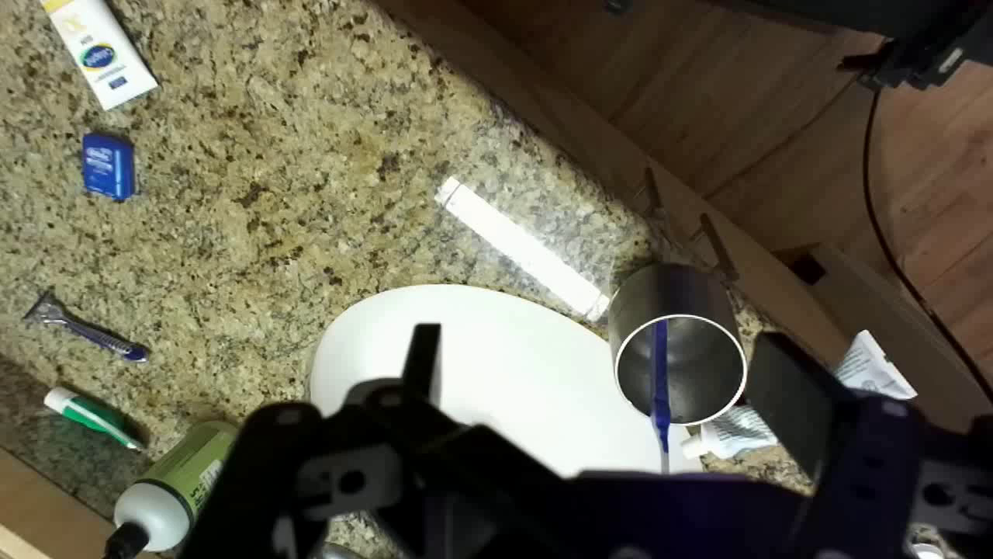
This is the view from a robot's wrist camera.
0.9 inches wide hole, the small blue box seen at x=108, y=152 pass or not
No
